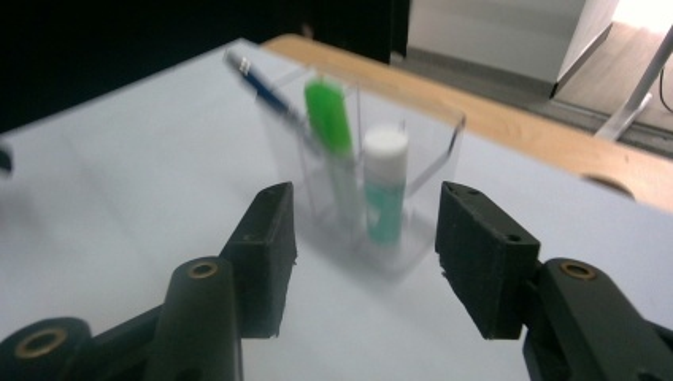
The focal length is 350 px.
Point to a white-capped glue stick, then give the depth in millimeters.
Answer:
[386,186], 189 millimeters

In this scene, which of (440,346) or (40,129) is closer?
(440,346)

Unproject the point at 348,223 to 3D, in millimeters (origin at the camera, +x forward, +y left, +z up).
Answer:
(248, -9, -24)

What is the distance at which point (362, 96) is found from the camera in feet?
0.80

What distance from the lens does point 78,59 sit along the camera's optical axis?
951 mm

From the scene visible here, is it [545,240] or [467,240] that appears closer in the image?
[467,240]

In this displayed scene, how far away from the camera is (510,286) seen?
0.234 ft

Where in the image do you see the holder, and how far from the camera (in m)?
(361,183), 0.202 m

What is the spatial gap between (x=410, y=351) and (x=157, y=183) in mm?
275

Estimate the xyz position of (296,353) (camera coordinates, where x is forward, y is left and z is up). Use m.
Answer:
(0.209, 0.024, -0.100)

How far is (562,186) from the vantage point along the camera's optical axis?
0.934ft

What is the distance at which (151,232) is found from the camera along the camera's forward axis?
29.1cm

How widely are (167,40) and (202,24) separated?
0.14 metres

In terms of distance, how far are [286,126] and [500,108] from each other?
0.976 ft

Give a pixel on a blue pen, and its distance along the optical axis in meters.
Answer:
[262,88], 0.226 meters

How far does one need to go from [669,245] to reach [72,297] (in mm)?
426

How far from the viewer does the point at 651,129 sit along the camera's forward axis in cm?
130.1

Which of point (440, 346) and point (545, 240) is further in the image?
point (545, 240)

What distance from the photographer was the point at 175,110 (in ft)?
1.43

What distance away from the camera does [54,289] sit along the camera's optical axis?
25.8 cm

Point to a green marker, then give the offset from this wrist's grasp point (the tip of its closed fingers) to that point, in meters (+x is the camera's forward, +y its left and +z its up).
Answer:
(327,115), offset (0.087, 0.013, 0.050)
